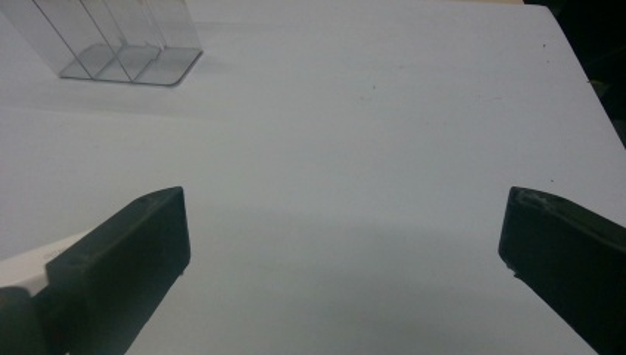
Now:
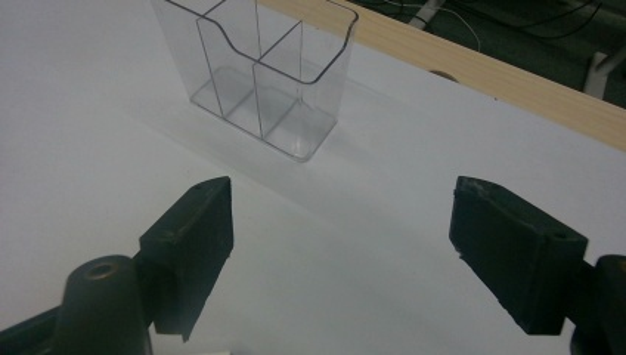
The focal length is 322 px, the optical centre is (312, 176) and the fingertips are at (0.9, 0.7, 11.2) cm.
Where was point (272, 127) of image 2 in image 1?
[140, 72]
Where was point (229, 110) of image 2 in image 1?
[97, 72]
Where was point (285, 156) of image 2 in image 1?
[156, 87]
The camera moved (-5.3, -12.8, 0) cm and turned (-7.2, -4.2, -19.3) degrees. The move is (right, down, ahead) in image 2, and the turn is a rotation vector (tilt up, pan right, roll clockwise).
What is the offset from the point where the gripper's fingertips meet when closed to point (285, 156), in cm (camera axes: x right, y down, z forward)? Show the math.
Match in image 1: (156, 87)
Lens distortion: small
With the camera's turn undone = (156, 87) rotated by (7.2, 4.2, 19.3) degrees = (222, 1)
Shift in y = 1 − 156 = -155 px
Pixels from centre = 1 − 176 = -175 px
Depth = (focal length × move down − pixels from centre × move ahead) / shift = (322 × (-12.8) − (-175) × 0) / (-155) = (-4121.6 − 0) / (-155) = -4121.6 / (-155) = 26.6 cm
Right of the camera = (x − centre x) × depth / focal length = (285 − 312) × 26.6 / 322 = -2.2 cm
Down from the camera = (y − centre y) × depth / focal length = (156 − 176) × 26.6 / 322 = -1.7 cm
From the fingertips = (right, down, depth) − fingertips = (-2.2, -1.7, 26.6) − (0.9, 0.7, 11.2) = (-3.1, -2.4, 15.4) cm
Between the fingers? no
